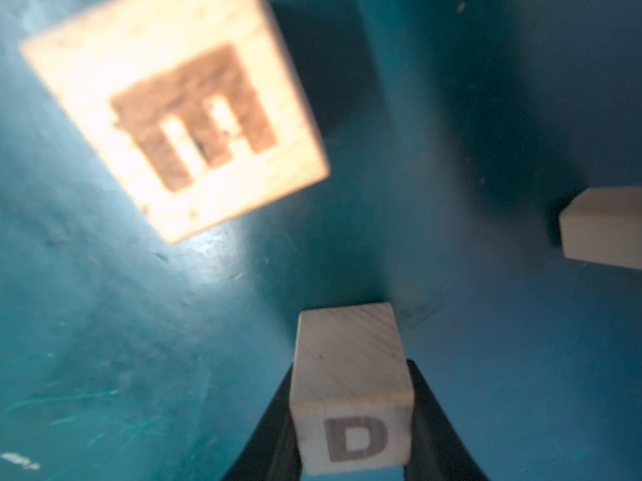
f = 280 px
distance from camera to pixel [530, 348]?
0.115 m
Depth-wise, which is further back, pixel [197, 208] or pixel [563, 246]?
pixel [563, 246]
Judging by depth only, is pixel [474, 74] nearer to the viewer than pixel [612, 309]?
yes
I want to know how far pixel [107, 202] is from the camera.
0.077 m
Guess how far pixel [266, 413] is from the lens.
0.077 m
